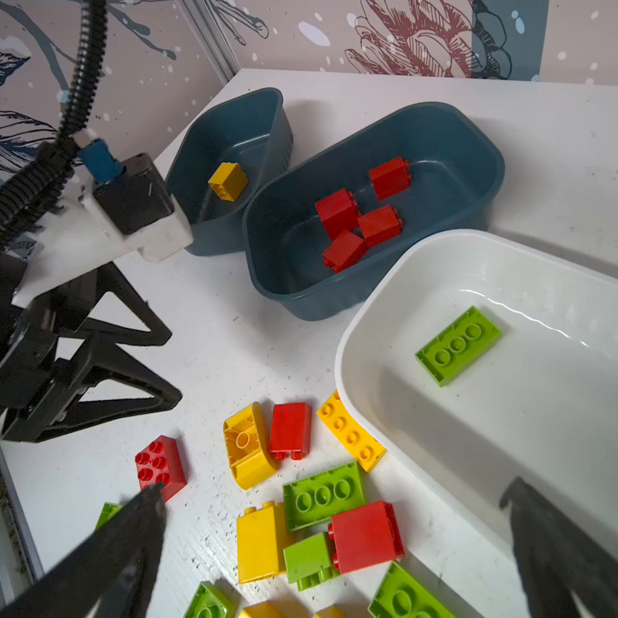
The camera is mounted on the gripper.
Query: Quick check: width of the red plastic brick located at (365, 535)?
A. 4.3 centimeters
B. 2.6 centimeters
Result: A
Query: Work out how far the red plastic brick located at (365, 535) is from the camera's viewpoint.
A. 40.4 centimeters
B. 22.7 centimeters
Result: B
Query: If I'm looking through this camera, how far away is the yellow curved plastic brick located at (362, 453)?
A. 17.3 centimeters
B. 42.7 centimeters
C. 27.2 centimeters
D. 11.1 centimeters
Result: C
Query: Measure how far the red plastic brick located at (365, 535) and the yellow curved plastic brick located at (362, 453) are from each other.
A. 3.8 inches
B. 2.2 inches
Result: B
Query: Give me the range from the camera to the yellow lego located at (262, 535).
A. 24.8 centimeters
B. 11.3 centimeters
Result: A
